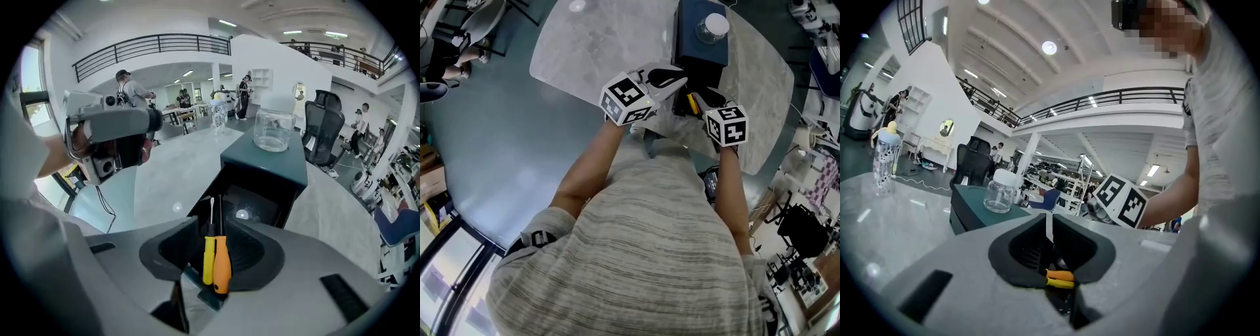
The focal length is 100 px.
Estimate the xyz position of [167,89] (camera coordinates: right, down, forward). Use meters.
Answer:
(-2.279, -4.071, 4.026)

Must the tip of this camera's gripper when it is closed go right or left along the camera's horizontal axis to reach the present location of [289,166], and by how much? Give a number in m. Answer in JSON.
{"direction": "right", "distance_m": 0.132}

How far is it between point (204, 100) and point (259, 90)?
9.666 feet

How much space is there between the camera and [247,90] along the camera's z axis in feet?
10.11

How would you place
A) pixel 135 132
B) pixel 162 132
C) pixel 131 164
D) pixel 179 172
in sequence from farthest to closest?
pixel 162 132 > pixel 179 172 > pixel 131 164 > pixel 135 132

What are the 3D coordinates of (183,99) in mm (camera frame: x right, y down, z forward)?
(-1307, -3138, 3893)

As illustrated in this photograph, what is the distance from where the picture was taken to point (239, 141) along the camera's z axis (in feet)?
0.70

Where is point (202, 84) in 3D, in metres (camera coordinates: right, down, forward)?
(-0.469, -4.381, 4.249)

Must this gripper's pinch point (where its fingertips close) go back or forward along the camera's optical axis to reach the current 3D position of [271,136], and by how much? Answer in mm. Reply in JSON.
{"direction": "forward", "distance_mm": 51}

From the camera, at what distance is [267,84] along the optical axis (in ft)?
8.32

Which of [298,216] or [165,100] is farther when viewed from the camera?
[165,100]

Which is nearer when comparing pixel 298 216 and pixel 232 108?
pixel 298 216

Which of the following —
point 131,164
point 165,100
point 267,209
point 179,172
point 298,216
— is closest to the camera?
point 131,164

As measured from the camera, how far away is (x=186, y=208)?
0.27m

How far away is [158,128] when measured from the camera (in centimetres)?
9.8

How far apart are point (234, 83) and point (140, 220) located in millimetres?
5121

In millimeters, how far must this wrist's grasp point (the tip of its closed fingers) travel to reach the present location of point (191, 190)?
217

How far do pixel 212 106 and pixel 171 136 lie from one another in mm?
959

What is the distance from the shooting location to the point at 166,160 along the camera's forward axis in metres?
0.46

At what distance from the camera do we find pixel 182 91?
12.730ft

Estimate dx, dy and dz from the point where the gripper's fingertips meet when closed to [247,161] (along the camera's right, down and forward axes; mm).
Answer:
(66, -65, 52)

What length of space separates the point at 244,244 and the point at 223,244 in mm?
80

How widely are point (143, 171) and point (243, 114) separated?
13.423 ft

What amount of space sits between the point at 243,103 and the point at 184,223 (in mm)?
4319

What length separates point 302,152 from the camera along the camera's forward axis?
165mm

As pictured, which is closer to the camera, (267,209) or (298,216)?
(267,209)

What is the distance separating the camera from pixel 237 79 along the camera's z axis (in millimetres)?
3243
